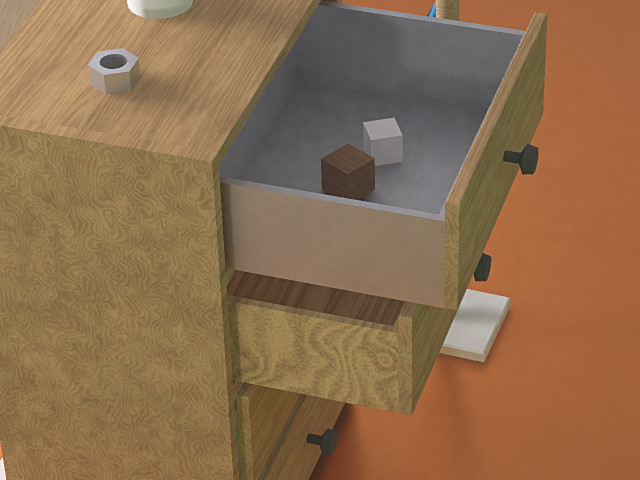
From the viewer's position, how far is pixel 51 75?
1924 mm

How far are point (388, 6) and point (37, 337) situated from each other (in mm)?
1151

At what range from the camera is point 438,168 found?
201.4 cm

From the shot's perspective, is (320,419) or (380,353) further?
(320,419)

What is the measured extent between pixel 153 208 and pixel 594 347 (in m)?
0.74

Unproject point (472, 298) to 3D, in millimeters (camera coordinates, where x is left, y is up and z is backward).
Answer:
(-173, -66, -2482)

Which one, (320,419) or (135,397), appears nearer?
(135,397)

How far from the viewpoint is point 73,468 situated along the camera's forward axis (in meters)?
2.09

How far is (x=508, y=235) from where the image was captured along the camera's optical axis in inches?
102.30

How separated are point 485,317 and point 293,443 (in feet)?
1.22

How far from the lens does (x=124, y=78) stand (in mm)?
1891

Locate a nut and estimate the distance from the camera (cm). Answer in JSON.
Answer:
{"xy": [114, 71], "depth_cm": 188.8}

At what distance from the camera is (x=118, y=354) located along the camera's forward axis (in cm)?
198.2

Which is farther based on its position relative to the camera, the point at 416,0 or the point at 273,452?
the point at 416,0

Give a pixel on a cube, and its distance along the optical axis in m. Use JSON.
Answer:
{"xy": [348, 173], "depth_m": 1.953}

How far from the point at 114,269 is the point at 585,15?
4.072ft

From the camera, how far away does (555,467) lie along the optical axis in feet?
7.48

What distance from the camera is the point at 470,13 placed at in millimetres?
2998

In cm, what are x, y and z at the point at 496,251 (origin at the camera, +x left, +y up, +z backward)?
(-20.8, -1.4, -257.4)
